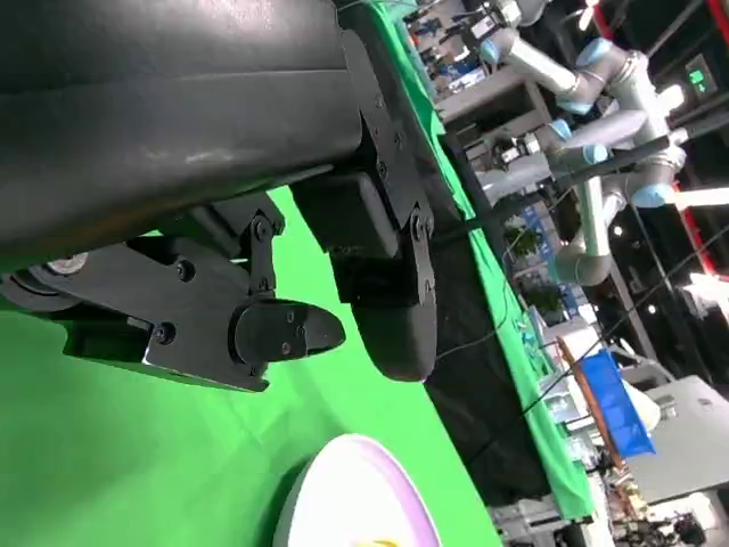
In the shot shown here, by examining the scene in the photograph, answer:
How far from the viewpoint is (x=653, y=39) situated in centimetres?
506.3

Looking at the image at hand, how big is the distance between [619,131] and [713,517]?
464.3 centimetres

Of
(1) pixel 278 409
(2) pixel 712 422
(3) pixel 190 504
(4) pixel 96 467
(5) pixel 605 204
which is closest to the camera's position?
(4) pixel 96 467

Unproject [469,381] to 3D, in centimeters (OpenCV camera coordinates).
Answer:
(21.3, 22.9, 96.4)

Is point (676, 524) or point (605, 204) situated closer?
point (605, 204)

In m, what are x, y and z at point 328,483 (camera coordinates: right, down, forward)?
(-0.024, 0.119, 0.253)

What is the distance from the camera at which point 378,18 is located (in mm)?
924

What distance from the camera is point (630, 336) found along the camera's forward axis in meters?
5.50

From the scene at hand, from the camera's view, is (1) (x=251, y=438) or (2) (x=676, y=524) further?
(2) (x=676, y=524)

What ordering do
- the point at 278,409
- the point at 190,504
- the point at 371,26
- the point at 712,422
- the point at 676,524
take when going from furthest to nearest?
the point at 676,524
the point at 712,422
the point at 371,26
the point at 278,409
the point at 190,504

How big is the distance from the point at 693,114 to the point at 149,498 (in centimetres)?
636.2

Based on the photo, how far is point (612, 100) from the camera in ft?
5.82

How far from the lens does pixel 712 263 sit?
5279mm

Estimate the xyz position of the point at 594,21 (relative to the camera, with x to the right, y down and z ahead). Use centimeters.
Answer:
(267.0, -305.2, 530.6)

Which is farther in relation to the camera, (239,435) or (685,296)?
(685,296)

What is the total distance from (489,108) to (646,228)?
2.42 meters

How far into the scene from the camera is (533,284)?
5217mm

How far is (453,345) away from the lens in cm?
95.8

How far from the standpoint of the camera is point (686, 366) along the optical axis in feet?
17.62

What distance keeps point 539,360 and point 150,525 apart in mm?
1047

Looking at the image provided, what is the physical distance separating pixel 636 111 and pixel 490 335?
1203 millimetres

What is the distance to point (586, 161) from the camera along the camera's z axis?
1.41 meters

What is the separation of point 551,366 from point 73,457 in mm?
1245
